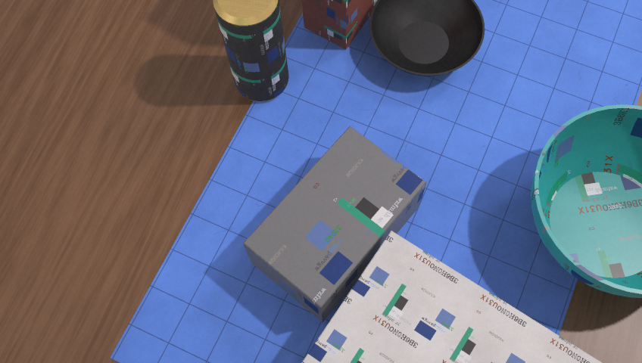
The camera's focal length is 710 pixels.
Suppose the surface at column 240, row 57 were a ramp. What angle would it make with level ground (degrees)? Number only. 90
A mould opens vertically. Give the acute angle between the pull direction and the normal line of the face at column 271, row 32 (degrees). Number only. 90
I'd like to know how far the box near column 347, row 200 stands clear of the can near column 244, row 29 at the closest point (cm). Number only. 9.0
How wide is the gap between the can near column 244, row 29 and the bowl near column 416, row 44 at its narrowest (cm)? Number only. 8.2
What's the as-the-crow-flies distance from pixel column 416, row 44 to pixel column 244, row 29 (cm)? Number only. 20.4
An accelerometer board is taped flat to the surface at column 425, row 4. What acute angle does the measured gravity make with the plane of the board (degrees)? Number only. 50
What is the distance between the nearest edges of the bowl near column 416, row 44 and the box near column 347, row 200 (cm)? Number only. 8.7
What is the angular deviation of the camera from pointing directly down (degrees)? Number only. 22
